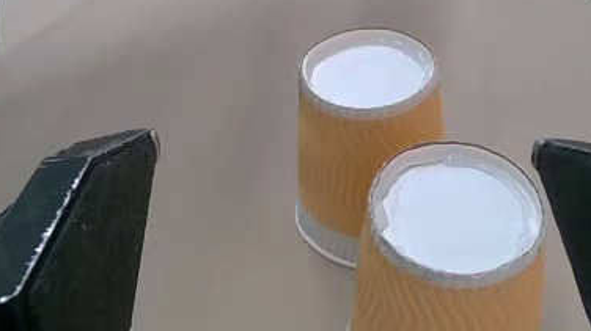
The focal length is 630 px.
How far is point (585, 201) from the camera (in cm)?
8.8
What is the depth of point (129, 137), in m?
0.092
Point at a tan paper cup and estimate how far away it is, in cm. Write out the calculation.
Pixel: (453, 262)
Opposite edges: (358, 267), (543, 285)
Size in pixels = √((543 - 358)² + (285 - 267)²) = 186 px
Actual size ≈ 5.3 cm
Distance from the camera = focal length × actual size / size in pixels = 630 × 5.3 / 186 = 18.0 cm
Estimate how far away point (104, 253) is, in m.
0.075
